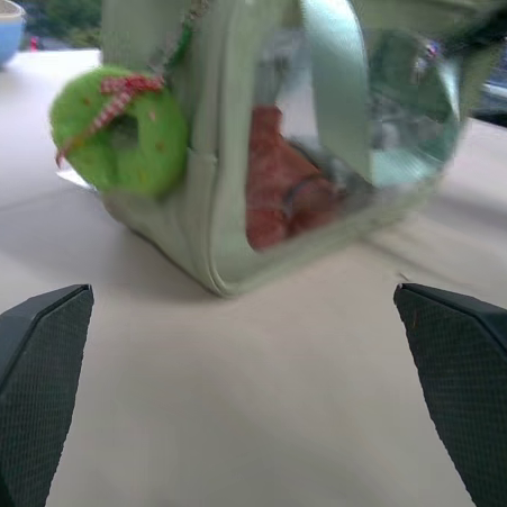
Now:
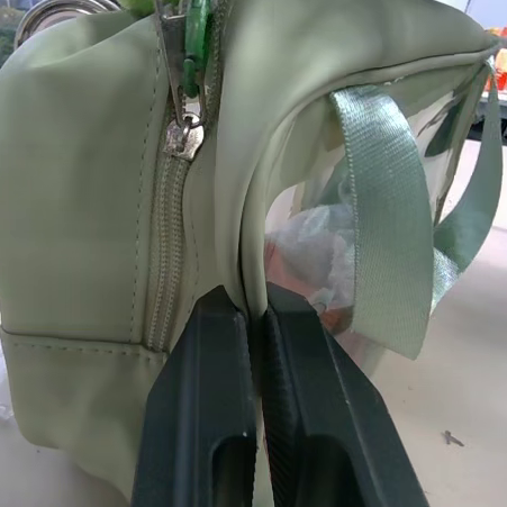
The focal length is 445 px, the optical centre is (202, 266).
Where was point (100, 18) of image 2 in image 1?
out of view
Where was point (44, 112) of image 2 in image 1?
out of view
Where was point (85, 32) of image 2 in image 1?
out of view
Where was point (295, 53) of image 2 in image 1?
out of view
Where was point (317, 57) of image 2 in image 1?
out of view
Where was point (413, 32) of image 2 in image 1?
out of view
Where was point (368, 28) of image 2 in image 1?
out of view
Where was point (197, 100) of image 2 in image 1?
out of view
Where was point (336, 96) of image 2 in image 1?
out of view
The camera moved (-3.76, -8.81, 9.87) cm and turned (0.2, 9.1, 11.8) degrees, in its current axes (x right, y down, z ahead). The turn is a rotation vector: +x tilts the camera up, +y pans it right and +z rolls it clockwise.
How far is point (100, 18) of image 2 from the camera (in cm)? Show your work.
Same point in image 1: out of view, so can't triangulate
Depth by eye ≈ 10.7 cm
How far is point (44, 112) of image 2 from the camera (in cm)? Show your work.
Same point in image 1: out of view, so can't triangulate
Depth by eye ≈ 10.0 cm
